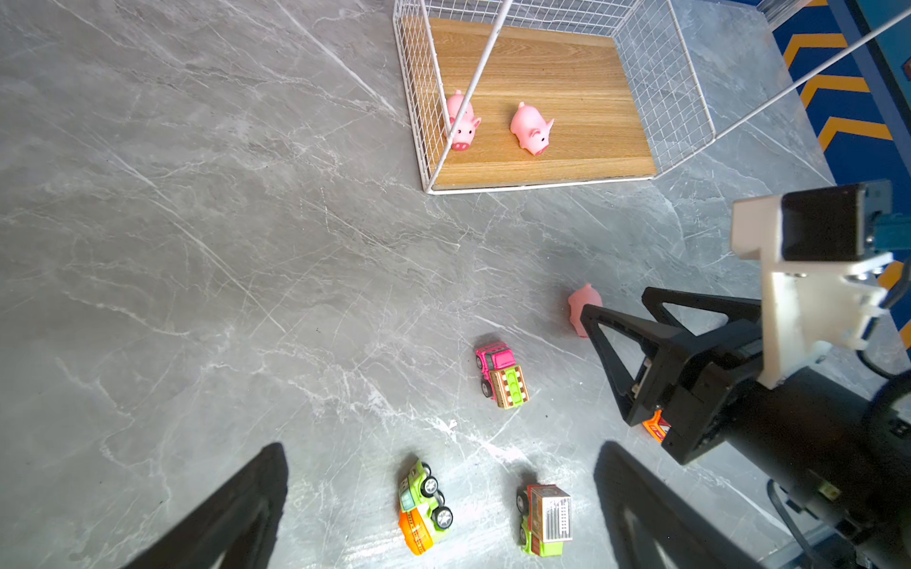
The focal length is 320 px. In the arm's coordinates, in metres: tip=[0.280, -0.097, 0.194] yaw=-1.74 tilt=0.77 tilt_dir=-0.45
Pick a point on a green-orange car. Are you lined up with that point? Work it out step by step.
Green-orange car: at (425, 518)
Where the gripper would land if lowered vertically: (383, 405)
Offset right in the picture ≈ 0.032 m
Offset up in the picture ≈ -0.072 m
Picture right, in the arm's axes = (cos(yaw), sin(yaw)) = (cos(-1.74), sin(-1.74)) = (-0.168, -0.986)
Picture up, in the arm's axes = (-sin(yaw), cos(yaw)) = (0.986, -0.168)
Move = offset right * picture right + offset up * picture up = 0.032 * (-0.168, -0.986) + (-0.072) * (0.986, -0.168) = (-0.076, -0.019) m
Goal = tip + move = (0.280, -0.097) + (-0.076, -0.019) = (0.204, -0.116) m
Length of the move = sqrt((-0.076)^2 + (-0.019)^2) = 0.078 m
Lined up (within 0.02 m)? 0.078 >= 0.02, so no
